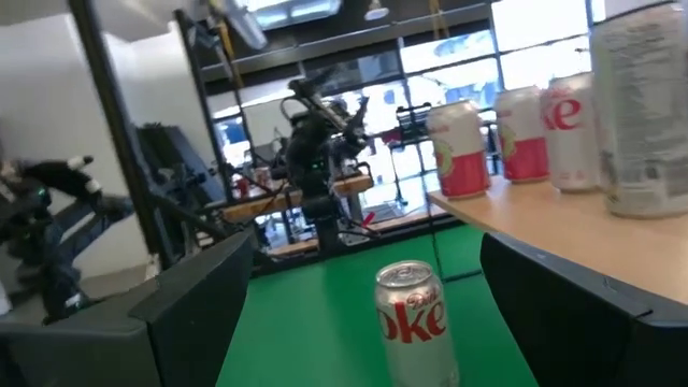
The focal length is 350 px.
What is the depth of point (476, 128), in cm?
46.2
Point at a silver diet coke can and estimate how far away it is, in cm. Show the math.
Location: (410, 295)
Edges: (382, 333), (447, 320)
Size in the image = sqrt((447 - 382)^2 + (333 - 320)^2) = 66 px
Actual size: about 6.3 cm
Distance from the camera = focal length * actual size / size in the image = 350 * 6.3 / 66 = 33.4 cm
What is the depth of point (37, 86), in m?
3.331
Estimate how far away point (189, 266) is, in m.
0.080
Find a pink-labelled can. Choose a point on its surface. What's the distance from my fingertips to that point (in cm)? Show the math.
Where the fingertips would meet: at (374, 251), depth: about 10.9 cm
Pink-labelled can: at (517, 105), depth: about 43.4 cm
Ahead = object depth - fingertip depth = 43.4 - 10.9 = 32.5 cm
Right of the fingertips: about 21.1 cm
Down from the fingertips: about -12.7 cm
Straight-line distance = sqrt(ahead^2 + right^2 + down^2) = sqrt(32.5^2 + 21.1^2 + (-12.7)^2) = 40.8 cm
